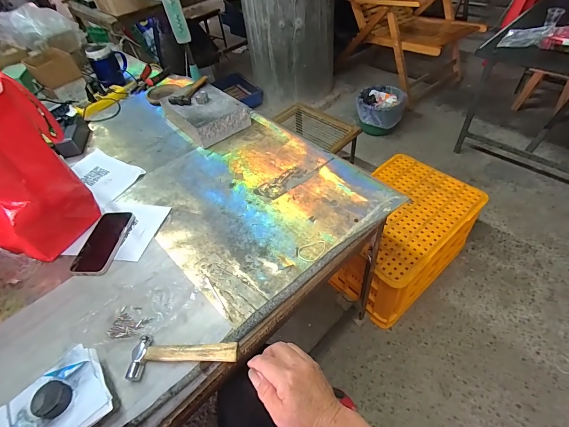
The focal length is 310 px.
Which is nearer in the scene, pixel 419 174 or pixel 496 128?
pixel 419 174

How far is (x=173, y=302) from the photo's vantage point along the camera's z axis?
0.51m

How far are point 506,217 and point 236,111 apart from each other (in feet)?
3.61

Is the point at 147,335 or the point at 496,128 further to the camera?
the point at 496,128

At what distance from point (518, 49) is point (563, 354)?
0.94 meters

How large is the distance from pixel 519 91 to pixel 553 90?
213mm

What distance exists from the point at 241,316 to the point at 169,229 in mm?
243

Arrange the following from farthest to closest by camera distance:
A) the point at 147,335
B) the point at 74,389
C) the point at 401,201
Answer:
the point at 401,201
the point at 147,335
the point at 74,389

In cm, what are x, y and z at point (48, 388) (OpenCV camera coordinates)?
(-29.1, 21.5, 38.1)

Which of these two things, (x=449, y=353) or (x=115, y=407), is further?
(x=449, y=353)

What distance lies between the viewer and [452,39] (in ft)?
5.27

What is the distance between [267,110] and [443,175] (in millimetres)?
1037

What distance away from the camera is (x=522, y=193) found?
125.0 centimetres

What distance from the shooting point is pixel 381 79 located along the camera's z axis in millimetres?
1887

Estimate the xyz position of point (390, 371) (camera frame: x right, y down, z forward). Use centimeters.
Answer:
(30.6, 45.7, 89.6)

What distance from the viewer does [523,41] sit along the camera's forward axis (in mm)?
998

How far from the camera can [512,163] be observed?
54.29 inches

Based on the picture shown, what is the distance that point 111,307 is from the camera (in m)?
0.48

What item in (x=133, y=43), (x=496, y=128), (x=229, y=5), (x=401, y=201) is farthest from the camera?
(x=229, y=5)

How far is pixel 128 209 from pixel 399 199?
55.5 centimetres

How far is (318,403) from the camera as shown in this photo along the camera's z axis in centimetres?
31.1

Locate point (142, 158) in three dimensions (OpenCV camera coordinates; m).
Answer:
(-0.356, -0.137, 0.775)

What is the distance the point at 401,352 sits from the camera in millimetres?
929
